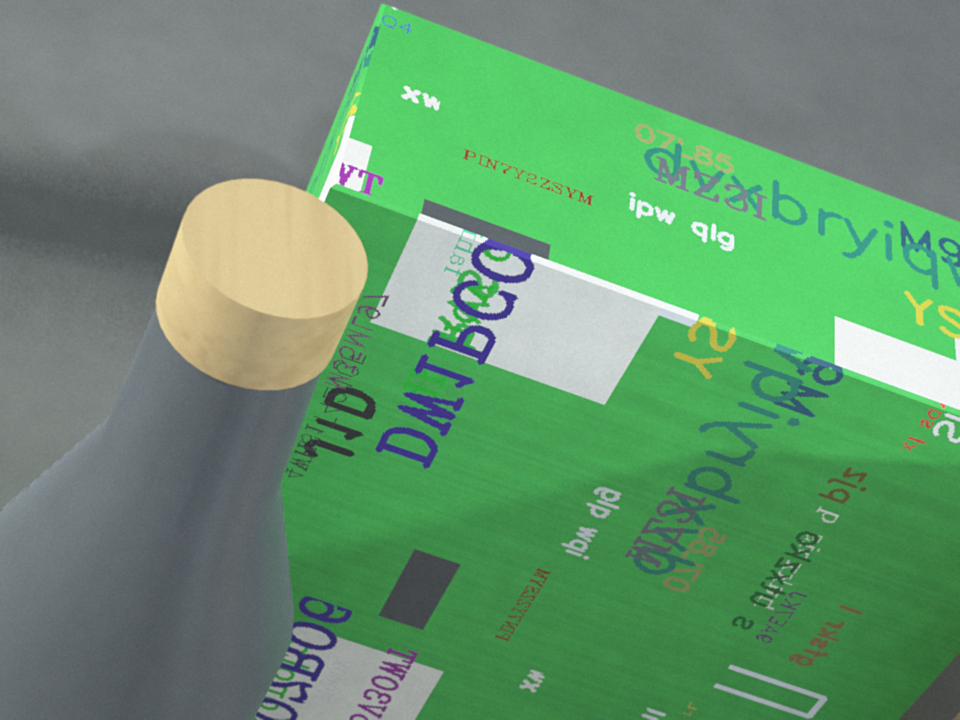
(1) Not the pixel distance, the real one: how far is the spot at <899, 550> from the spot at <613, 546>? Give it in inches. Leave out the unit.
Solution: 2.3
(2) Which has the larger depth value, the spot at <124, 595> or the spot at <613, 546>?
Solution: spot at <613, 546>
(3) From where this photo was taken, how far away is the spot at <534, 171>? Give it in inches. Leave out the unit.
Solution: 15.6
(4) Ranking the spot at <899, 550> and the spot at <100, 699> by distance from the camera, which comes out farther?
Solution: spot at <899, 550>
